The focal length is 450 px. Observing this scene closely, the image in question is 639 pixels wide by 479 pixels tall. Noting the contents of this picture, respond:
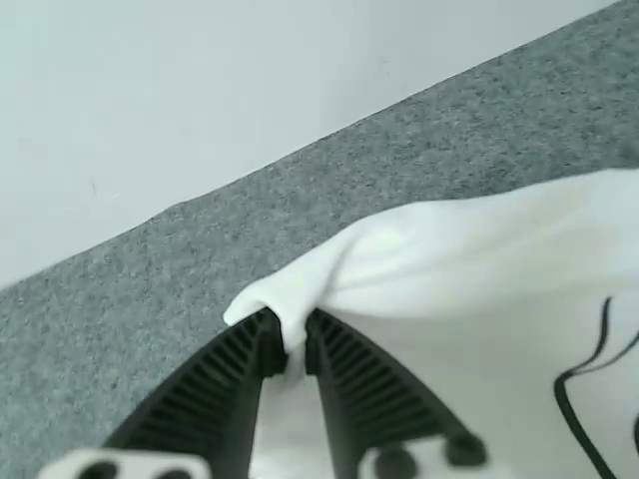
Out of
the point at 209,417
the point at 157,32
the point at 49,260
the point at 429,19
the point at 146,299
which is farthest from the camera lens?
the point at 49,260

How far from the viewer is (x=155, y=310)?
326 mm

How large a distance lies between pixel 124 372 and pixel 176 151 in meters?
0.16

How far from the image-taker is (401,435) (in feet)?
0.27

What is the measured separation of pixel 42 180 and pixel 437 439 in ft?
1.10

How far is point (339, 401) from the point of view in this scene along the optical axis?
0.10 metres

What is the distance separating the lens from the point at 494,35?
0.31m

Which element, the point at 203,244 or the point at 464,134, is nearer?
the point at 464,134

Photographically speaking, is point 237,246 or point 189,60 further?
point 237,246

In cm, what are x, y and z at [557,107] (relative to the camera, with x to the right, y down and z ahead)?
(15.2, -8.5, 28.7)

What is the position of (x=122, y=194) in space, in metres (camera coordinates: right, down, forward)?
(-0.151, -0.036, 0.349)

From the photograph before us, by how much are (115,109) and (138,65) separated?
3.6cm

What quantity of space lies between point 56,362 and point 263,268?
17.4 cm

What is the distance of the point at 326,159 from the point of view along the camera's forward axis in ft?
1.10

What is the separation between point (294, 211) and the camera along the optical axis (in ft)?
1.06

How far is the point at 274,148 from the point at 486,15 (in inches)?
6.75

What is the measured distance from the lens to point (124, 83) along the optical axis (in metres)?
0.28

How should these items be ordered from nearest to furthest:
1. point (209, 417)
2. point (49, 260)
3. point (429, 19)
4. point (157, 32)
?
point (209, 417)
point (157, 32)
point (429, 19)
point (49, 260)

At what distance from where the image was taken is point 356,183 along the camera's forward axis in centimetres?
31.6

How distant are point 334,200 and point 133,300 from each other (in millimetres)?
169

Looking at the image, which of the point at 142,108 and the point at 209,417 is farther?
the point at 142,108

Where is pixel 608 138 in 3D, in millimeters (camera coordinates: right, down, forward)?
(171, -60, 265)

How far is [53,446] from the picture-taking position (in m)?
0.30
